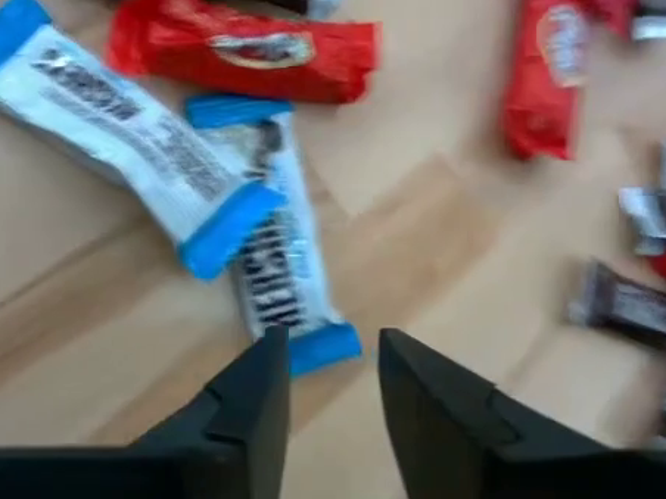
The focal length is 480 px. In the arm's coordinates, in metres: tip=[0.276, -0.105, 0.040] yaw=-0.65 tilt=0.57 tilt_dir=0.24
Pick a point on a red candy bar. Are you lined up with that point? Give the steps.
Red candy bar: pixel (542, 93)
Spot straight below the gripper: (268, 335)
Error right in the image ≈ 0.105 m
Error up in the image ≈ 0.091 m
Image right, in the arm's axes = (cos(yaw), sin(yaw)) = (cos(-0.65), sin(-0.65)) = (0.796, -0.605)
Image up, in the arm's axes = (-sin(yaw), cos(yaw)) = (0.605, 0.796)
Move = error right · image right + error up · image up = 0.105 · (0.796, -0.605) + 0.091 · (0.605, 0.796) = (0.139, 0.009) m
New position = tip + move = (0.276, -0.105) + (0.139, 0.009) = (0.415, -0.096) m
Length of the move = √(0.139² + 0.009²) = 0.139 m
Lined up (within 0.02 m)? 0.139 ≥ 0.02, so no
